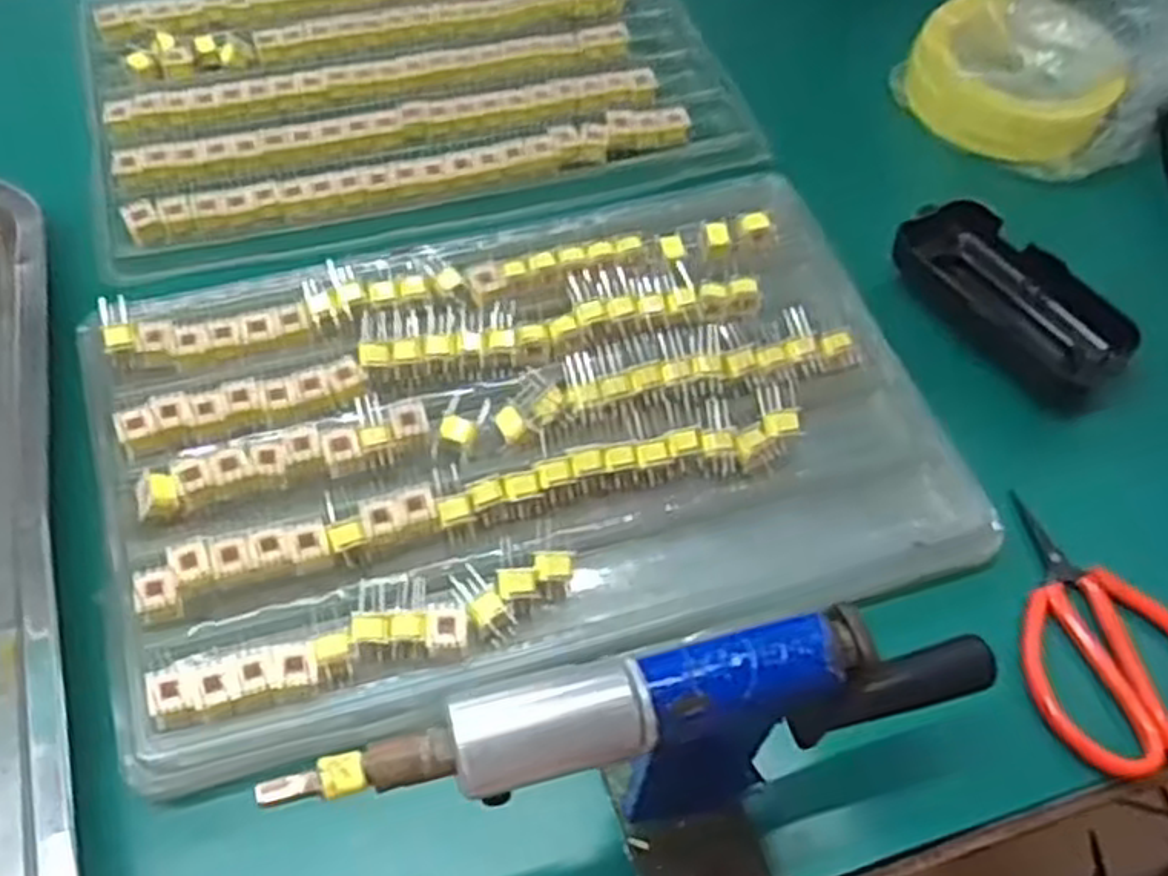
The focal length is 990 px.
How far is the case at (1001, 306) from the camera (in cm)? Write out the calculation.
Endpoints: (906, 219), (1111, 387)
Real span ≈ 12.2 cm
Span in pixels = √((1111 - 906)² + (387 - 219)²) = 265 px
Distance from the camera = focal length × real span / span in pixels = 990 × 12.2 / 265 = 45.6 cm
